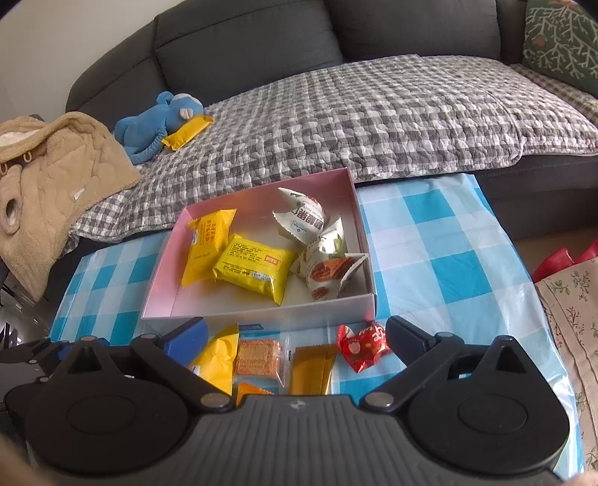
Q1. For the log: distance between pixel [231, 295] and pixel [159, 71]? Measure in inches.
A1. About 34 in.

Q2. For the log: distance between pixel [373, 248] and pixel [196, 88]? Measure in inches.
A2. About 30 in.

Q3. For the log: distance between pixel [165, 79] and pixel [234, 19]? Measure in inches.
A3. About 12 in.

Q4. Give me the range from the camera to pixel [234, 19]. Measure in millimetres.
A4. About 607 mm.

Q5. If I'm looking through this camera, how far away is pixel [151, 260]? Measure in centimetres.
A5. About 42 cm.

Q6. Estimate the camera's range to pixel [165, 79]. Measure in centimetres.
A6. About 73 cm.

